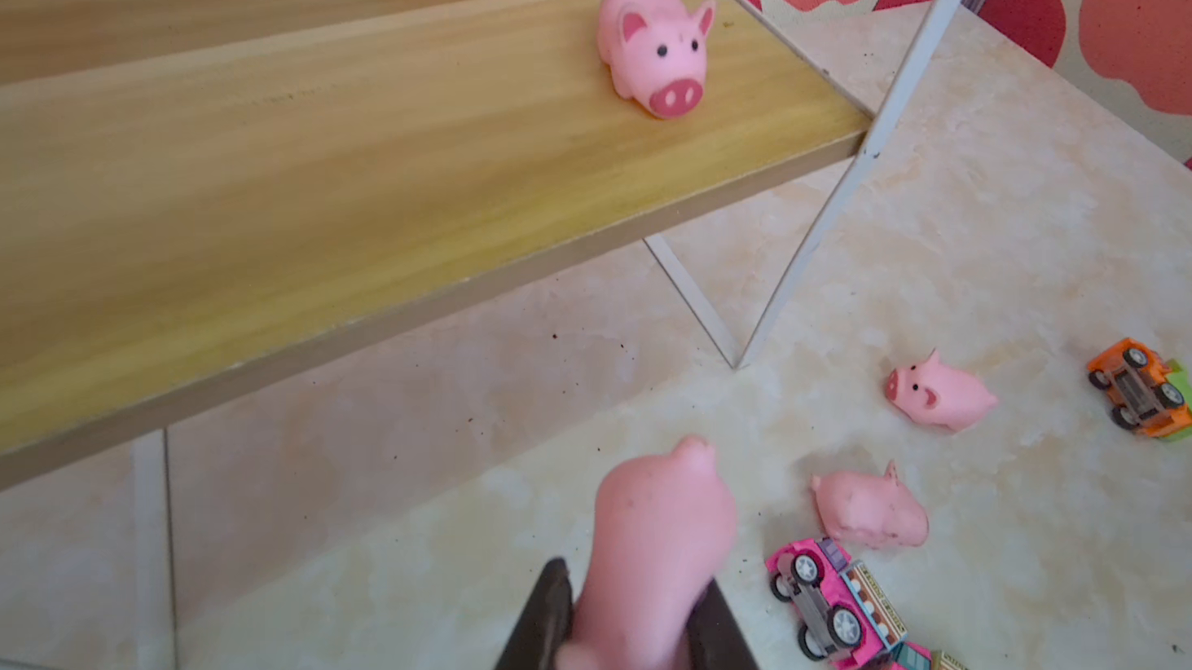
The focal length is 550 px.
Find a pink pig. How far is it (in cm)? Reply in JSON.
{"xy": [651, 39], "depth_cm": 16.3}
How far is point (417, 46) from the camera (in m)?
0.189
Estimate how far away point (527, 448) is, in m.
0.275
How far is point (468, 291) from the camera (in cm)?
13.8
